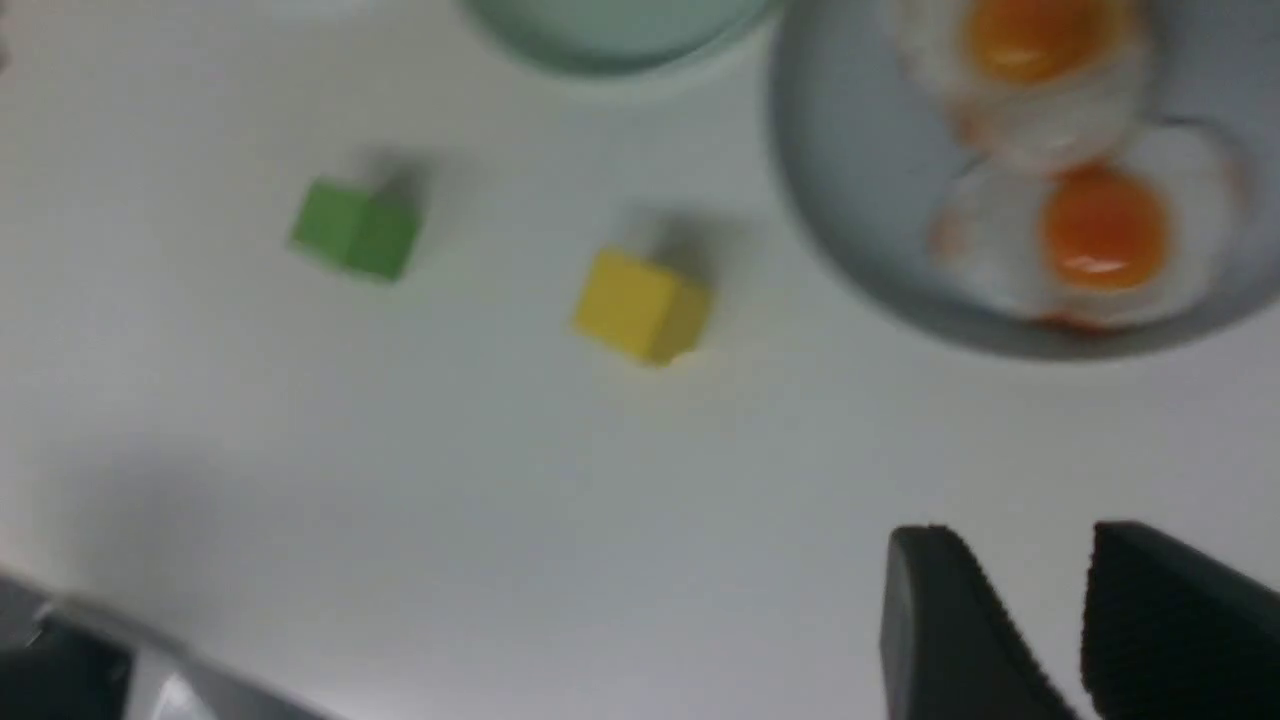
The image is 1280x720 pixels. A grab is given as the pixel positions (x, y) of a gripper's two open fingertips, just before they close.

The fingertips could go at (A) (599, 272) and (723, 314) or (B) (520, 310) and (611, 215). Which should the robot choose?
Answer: A

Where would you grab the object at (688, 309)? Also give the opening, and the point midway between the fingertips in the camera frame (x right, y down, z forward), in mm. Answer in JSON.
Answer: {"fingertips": [[615, 372], [709, 267]], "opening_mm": 56, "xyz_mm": [1, -21, 348]}

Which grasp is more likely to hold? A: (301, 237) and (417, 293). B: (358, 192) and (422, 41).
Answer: A

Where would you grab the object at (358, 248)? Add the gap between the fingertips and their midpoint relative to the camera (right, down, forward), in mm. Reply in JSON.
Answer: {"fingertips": [[359, 294], [361, 179]], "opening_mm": 54, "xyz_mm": [-138, -65, 422]}

